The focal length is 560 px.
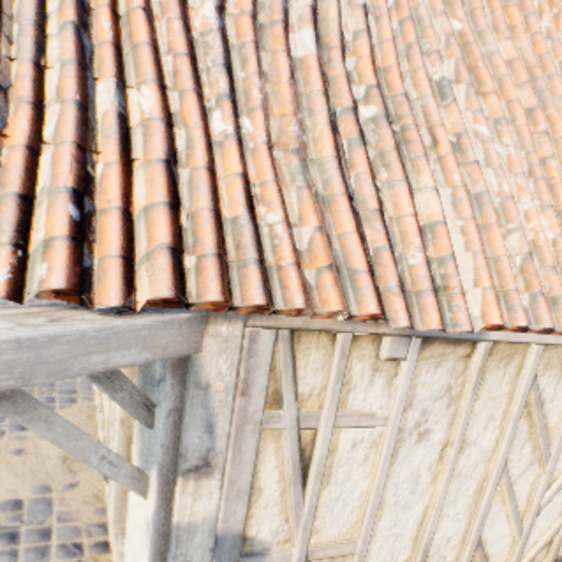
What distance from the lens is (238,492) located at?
2.78 meters

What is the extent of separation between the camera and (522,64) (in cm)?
424

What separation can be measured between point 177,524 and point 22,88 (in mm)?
2026

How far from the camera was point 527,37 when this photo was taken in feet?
14.7

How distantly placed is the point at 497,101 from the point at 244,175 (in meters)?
2.10

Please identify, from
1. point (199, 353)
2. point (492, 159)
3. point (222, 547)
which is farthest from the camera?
point (492, 159)

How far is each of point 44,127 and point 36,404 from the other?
3.81 ft

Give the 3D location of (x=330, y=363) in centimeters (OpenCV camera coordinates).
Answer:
(25, 42, 279)

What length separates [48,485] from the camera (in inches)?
228

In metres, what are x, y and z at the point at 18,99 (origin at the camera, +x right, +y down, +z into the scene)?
(-1.03, -0.69, 2.58)

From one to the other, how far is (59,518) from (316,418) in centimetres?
367

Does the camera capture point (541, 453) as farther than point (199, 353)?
Yes

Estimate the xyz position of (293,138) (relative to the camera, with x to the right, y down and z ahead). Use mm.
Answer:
(81, -682, 2978)

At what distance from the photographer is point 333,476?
299cm

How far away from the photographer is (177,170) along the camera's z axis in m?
2.68

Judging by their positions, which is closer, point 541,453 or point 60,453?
point 541,453

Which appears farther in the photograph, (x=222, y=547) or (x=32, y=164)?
(x=222, y=547)

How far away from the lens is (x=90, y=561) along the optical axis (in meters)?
4.79

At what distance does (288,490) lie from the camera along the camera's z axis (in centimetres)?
292

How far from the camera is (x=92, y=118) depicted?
2.68m

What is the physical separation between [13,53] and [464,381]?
265 centimetres

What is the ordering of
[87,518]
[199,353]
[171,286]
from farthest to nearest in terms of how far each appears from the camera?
[87,518], [199,353], [171,286]

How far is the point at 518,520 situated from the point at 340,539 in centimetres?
140
